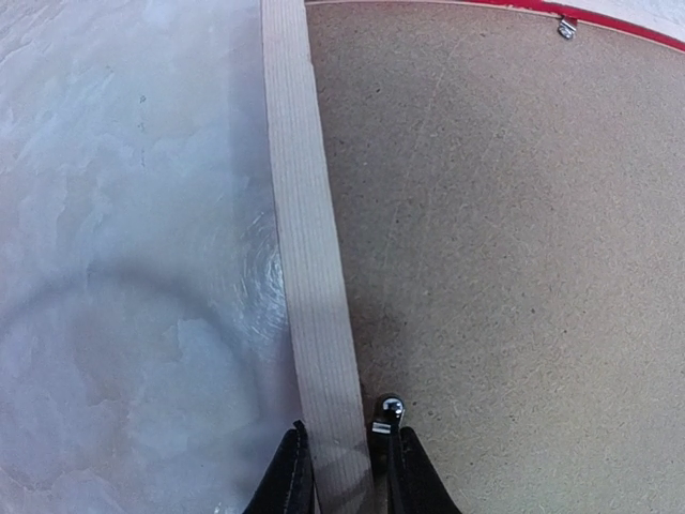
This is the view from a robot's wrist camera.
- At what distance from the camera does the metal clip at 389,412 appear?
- Around 4.1 inches
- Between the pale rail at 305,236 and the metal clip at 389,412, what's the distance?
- Around 2.2 inches
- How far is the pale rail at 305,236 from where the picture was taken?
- Around 4.1 inches
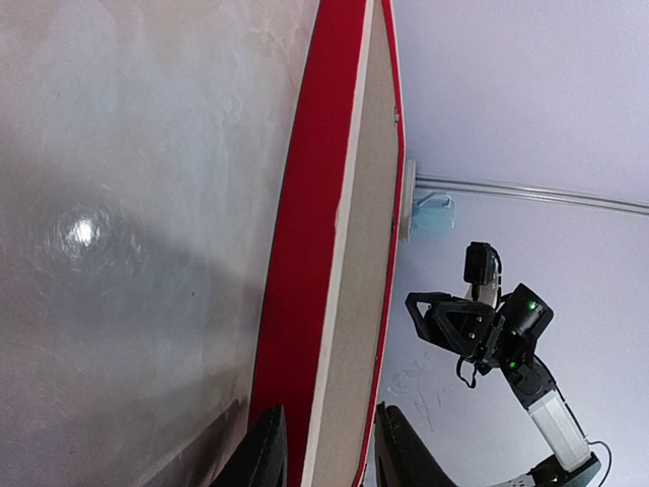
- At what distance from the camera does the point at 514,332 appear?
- Around 17.0 inches
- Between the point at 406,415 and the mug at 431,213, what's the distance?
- Around 19.0 inches
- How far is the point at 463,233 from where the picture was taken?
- Around 35.0 inches
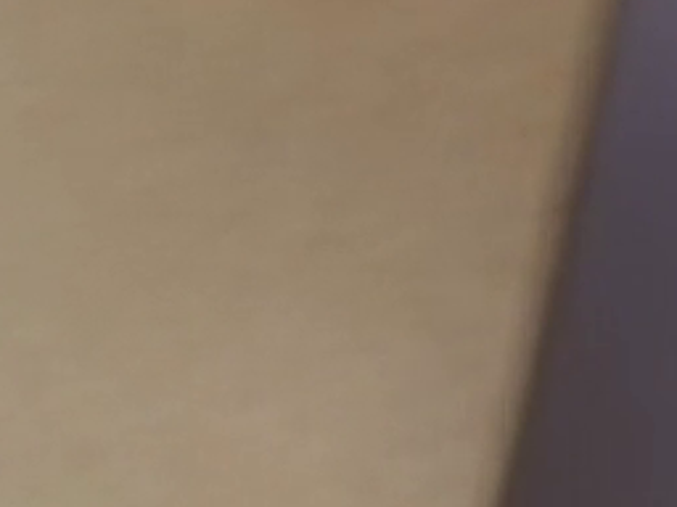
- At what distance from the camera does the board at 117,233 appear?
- Around 6.1 inches
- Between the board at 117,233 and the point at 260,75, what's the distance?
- Around 1.3 inches
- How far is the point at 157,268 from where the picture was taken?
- Around 5.8 inches
